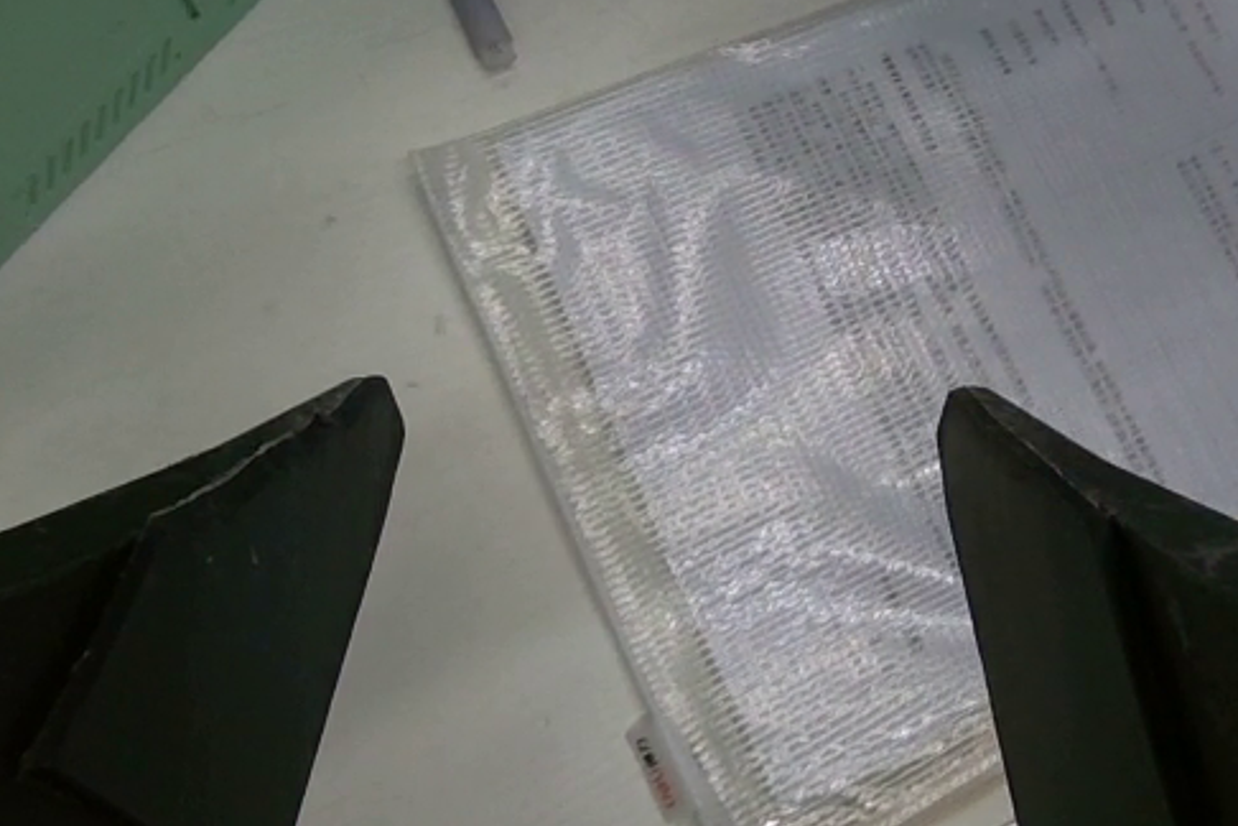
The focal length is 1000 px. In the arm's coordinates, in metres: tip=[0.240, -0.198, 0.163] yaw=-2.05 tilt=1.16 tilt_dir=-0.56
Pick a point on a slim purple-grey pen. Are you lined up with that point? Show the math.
Slim purple-grey pen: at (482, 24)
Where the gripper would land if it went straight down: (585, 484)
Gap right in the picture: about -0.038 m
Gap up in the picture: about 0.139 m
Picture right, in the arm's axes = (cos(yaw), sin(yaw)) = (cos(-2.05), sin(-2.05)) = (-0.461, -0.887)
Picture up, in the arm's axes = (-sin(yaw), cos(yaw)) = (0.887, -0.461)
Move = gap right * picture right + gap up * picture up = -0.038 * (-0.461, -0.887) + 0.139 * (0.887, -0.461) = (0.141, -0.030) m
Target = tip + move = (0.240, -0.198) + (0.141, -0.030) = (0.381, -0.228) m
Length of the move = sqrt(0.141^2 + (-0.030)^2) = 0.144 m
Lined up (within 0.02 m)? 0.144 >= 0.02, so no
